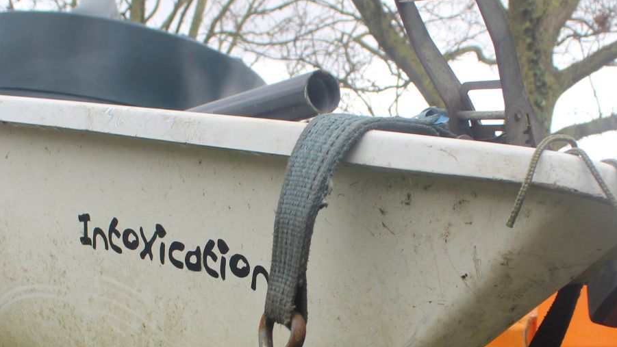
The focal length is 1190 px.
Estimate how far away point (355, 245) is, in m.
1.500
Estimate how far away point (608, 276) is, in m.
1.421
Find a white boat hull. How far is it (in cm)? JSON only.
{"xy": [160, 248], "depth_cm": 165.6}
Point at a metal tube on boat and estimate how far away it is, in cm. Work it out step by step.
Location: (281, 99)
Edges: (190, 109), (339, 91)
Span in the image = √((339 − 190)² + (109 − 91)²) = 150 px
True span ≈ 22.9 cm
Depth = focal length × true span ÷ span in the image = 1190 × 22.9 ÷ 150 = 181.7 cm
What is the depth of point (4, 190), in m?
1.807
